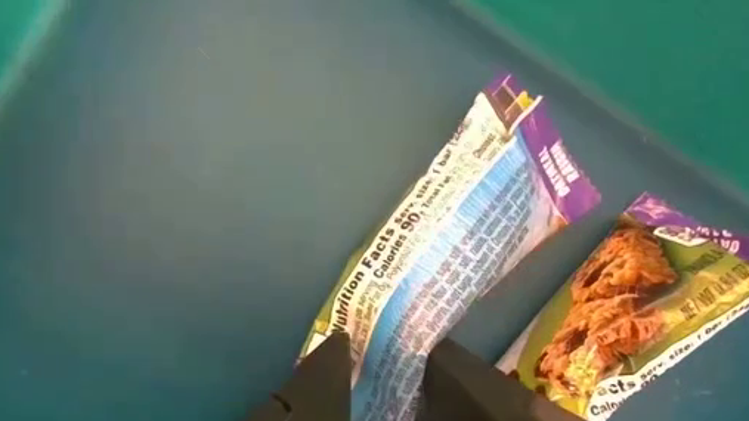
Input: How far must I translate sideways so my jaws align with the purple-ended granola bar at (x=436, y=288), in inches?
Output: 0.4 right
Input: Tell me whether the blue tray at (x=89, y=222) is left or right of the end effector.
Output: left
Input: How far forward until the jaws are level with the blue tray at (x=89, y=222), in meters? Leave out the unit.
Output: 0.019
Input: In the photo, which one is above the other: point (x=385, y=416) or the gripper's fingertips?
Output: the gripper's fingertips
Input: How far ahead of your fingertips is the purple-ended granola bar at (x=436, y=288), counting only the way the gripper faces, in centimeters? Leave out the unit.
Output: 0.5
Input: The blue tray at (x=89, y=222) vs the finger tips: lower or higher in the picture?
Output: higher
